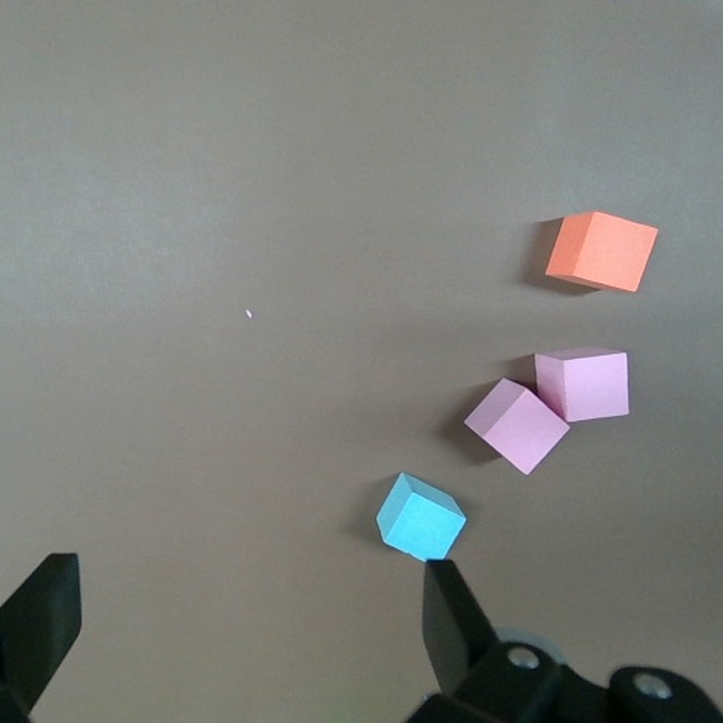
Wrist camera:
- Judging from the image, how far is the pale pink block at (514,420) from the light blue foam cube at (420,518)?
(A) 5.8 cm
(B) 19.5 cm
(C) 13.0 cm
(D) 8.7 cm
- (C) 13.0 cm
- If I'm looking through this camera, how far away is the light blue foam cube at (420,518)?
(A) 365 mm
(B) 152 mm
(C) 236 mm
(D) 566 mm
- (D) 566 mm
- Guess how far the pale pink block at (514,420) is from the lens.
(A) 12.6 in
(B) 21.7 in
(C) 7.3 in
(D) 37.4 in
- (B) 21.7 in
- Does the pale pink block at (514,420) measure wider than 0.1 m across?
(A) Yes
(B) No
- (B) No
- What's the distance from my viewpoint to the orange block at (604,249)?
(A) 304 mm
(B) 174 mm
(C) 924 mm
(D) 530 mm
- (D) 530 mm
